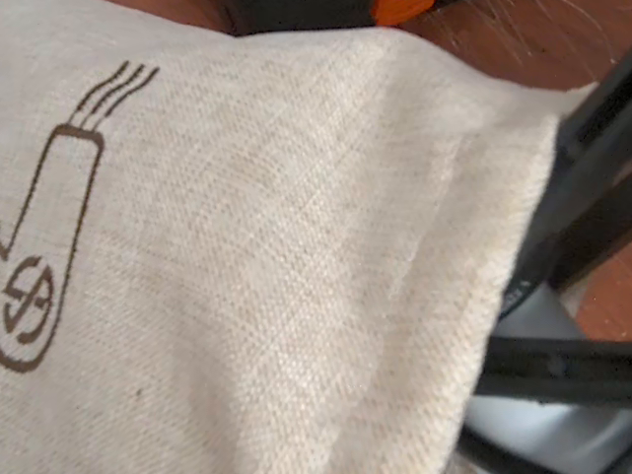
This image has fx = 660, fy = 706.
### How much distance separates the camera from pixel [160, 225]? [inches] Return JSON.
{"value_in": 5.6}

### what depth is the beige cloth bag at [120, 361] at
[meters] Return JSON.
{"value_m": 0.136}

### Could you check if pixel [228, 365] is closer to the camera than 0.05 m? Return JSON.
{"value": false}

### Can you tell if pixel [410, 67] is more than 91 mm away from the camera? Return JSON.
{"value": true}

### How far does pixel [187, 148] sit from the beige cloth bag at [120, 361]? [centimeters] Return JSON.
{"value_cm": 4.5}

